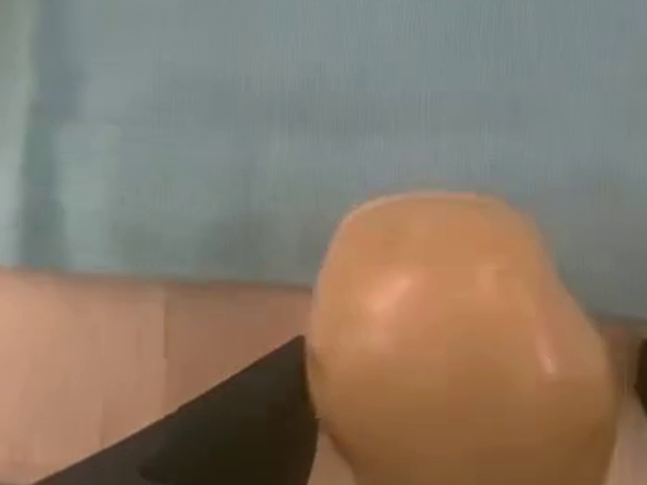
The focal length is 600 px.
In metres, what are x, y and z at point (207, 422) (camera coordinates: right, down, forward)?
(-0.014, 0.022, 0.076)

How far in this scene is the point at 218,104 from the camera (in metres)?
0.114

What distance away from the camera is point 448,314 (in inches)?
3.30

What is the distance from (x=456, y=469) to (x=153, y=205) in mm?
71

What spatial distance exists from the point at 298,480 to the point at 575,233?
6.4cm

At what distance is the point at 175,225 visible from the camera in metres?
0.116

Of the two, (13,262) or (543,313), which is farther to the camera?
(13,262)

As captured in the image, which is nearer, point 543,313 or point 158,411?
point 543,313

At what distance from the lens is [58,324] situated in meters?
0.123

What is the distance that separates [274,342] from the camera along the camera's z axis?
115 mm

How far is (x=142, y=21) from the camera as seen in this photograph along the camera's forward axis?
11.6cm

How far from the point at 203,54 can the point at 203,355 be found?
55mm

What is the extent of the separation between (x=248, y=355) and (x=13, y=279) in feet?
0.156

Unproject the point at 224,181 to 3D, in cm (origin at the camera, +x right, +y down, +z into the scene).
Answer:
(-1.7, -1.1, 11.4)

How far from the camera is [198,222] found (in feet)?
0.378

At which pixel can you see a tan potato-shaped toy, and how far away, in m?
(460,385), 0.084 m

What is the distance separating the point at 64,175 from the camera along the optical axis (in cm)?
12.0
